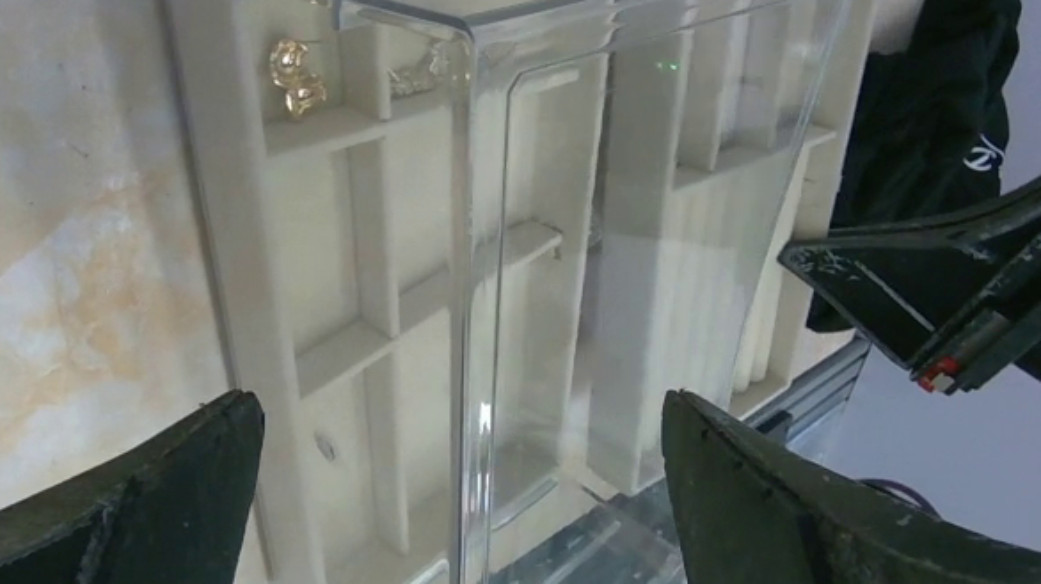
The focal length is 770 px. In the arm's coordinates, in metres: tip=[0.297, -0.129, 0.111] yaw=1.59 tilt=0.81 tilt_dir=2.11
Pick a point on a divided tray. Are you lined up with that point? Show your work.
Divided tray: at (226, 205)
Going straight down, the gripper lands at: (264, 284)
Gap right in the image ≈ -0.003 m
Gap up in the image ≈ 0.019 m
Image right, in the arm's axes = (cos(yaw), sin(yaw)) = (cos(1.59), sin(1.59)) = (-0.019, 1.000)
Image up, in the arm's axes = (-sin(yaw), cos(yaw)) = (-1.000, -0.019)
Move = gap right * image right + gap up * image up = -0.003 * (-0.019, 1.000) + 0.019 * (-1.000, -0.019) = (-0.019, -0.003) m
New position = tip + move = (0.297, -0.129) + (-0.019, -0.003) = (0.278, -0.132) m
Distance to move = sqrt((-0.019)^2 + (-0.003)^2) = 0.019 m
Lined up (within 0.02 m)? 0.019 < 0.02, so yes
